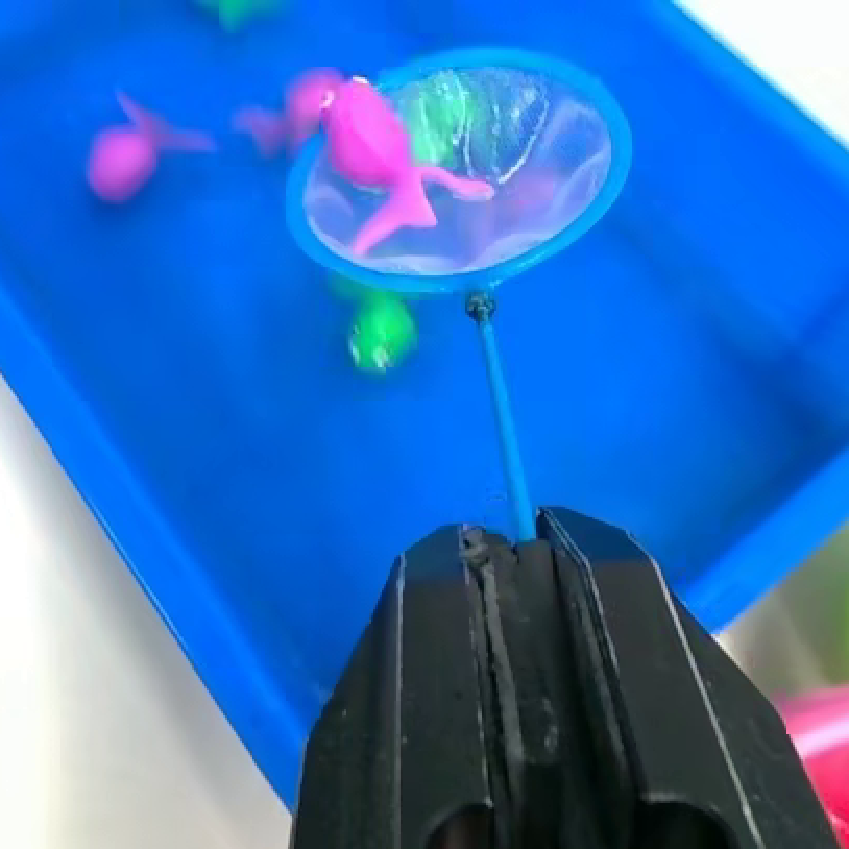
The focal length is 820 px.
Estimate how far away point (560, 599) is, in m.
0.074
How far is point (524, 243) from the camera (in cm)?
17.0
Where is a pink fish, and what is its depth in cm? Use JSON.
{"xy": [376, 147], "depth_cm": 17.9}
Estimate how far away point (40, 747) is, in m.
0.208
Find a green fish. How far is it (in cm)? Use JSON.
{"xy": [384, 330], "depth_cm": 22.6}
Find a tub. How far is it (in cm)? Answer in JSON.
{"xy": [841, 364], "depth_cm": 22.9}
